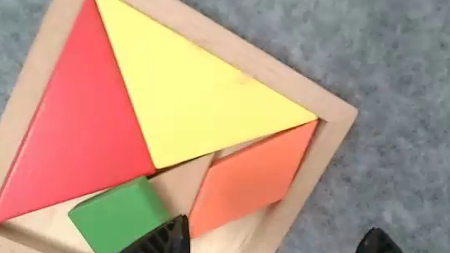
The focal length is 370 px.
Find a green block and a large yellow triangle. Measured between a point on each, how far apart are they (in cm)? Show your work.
Green block: at (118, 214), depth: about 14.5 cm
Large yellow triangle: at (189, 96), depth: about 14.4 cm
Difference across the image: about 5.3 cm
Depth difference = 14.5 - 14.4 = 0.1 cm
Distance = sqrt(difference across the image^2 + depth difference^2) = sqrt(5.3^2 + 0.1^2) = 5.3 cm
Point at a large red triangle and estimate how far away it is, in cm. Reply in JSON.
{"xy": [74, 145], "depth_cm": 14.3}
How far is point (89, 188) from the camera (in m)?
0.148
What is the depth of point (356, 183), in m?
0.172
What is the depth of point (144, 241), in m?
0.108
